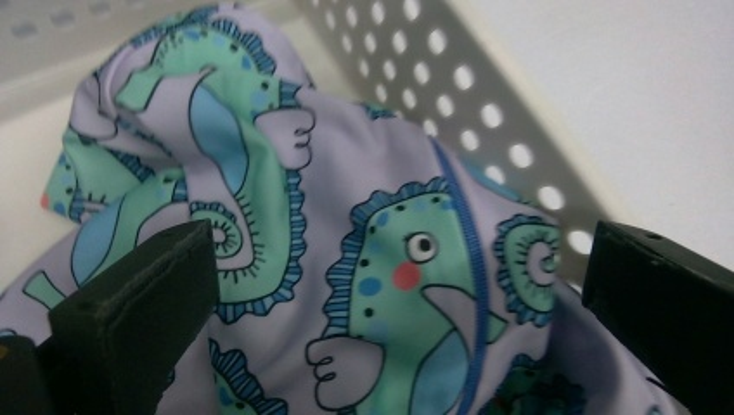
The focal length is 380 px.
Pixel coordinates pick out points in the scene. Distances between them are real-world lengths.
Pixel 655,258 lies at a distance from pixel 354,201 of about eight centimetres.
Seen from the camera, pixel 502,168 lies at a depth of twelve centimetres.
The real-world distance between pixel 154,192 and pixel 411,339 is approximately nine centimetres.
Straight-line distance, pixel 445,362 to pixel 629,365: four centimetres.
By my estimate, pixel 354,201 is twelve centimetres from the camera.
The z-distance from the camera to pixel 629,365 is nine centimetres.
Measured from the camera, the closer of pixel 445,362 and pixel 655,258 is pixel 655,258.
